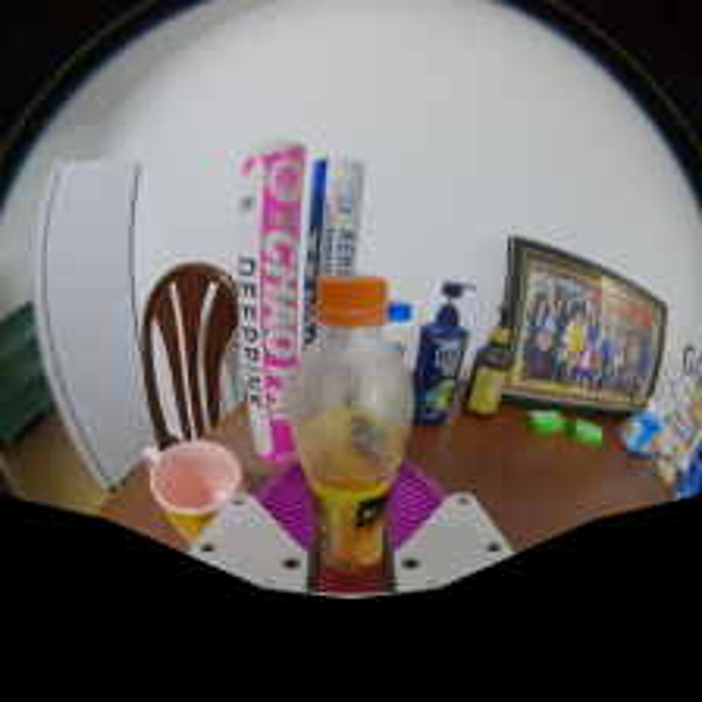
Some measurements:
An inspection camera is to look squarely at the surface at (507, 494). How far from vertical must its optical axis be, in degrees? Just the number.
0
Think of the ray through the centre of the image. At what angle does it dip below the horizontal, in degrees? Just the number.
22
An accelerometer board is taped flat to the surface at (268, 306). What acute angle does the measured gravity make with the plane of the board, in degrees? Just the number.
3
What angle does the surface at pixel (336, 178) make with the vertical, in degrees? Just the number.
2
